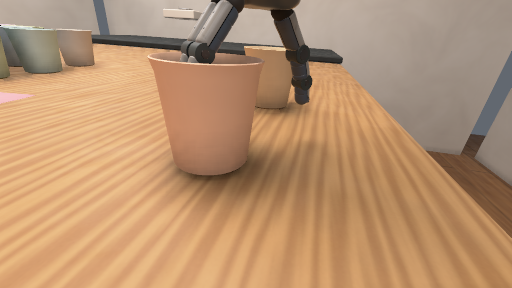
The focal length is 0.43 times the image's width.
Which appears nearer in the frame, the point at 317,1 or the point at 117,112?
the point at 117,112

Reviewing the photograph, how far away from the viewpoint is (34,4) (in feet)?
5.46

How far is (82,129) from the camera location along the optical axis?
10.07 inches

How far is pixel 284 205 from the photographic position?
0.16m

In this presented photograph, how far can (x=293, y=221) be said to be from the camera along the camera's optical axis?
0.15 meters

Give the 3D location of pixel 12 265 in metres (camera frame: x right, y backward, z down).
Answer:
(-0.116, -0.110, 0.058)

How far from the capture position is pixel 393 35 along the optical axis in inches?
70.53

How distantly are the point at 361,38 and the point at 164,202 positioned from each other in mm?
2111

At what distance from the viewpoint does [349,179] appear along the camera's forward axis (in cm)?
19.6

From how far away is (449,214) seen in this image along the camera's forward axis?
16.3 centimetres

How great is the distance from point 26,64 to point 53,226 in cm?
55.9

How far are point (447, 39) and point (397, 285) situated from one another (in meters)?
2.28

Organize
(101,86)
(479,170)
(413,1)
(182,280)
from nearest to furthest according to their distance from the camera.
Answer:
(182,280), (101,86), (413,1), (479,170)

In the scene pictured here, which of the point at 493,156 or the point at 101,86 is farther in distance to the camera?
the point at 493,156

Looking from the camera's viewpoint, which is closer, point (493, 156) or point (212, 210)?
point (212, 210)

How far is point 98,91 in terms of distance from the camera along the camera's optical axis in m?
0.40

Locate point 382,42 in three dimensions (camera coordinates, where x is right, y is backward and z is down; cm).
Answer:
(100.0, -182.6, -80.2)

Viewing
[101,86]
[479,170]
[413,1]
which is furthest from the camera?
[479,170]

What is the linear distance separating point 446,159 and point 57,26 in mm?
3355

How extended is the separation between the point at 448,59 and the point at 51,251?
7.867ft

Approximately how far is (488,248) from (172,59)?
0.26 meters

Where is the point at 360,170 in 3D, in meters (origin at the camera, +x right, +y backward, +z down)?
(0.095, -0.211, 0.024)

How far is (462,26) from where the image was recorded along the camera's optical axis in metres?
1.68
